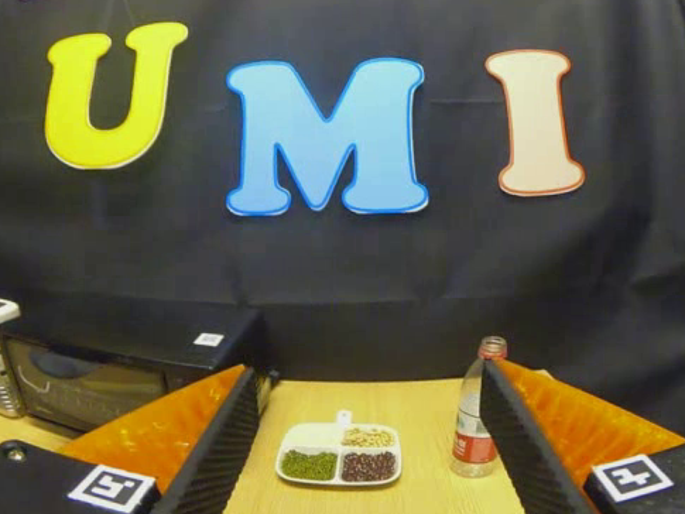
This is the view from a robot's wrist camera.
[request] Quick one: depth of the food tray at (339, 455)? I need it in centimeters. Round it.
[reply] That's 53 cm.
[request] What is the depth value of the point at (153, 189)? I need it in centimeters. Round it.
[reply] Somewhere near 71 cm.
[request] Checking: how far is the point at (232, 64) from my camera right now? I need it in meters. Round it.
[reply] 0.67 m, roughly.
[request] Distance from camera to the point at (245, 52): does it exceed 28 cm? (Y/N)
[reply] Y
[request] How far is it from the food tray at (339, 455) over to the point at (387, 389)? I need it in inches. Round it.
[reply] Around 9 in, point to point.
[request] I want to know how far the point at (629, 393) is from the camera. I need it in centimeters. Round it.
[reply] Looks like 71 cm.
